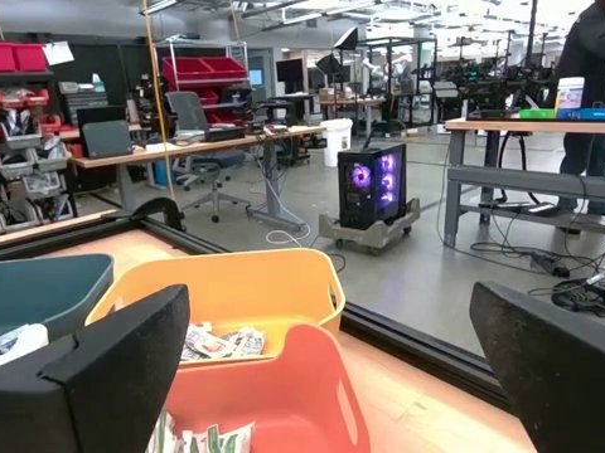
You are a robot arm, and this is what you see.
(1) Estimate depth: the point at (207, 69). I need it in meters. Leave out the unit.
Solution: 3.23
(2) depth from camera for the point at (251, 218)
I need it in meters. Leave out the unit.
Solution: 3.10
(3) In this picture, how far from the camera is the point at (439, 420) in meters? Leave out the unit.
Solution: 0.31
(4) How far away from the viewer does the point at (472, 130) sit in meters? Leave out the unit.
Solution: 1.64
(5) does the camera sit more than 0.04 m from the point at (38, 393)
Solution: Yes
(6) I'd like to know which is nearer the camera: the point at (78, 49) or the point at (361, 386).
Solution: point at (361, 386)
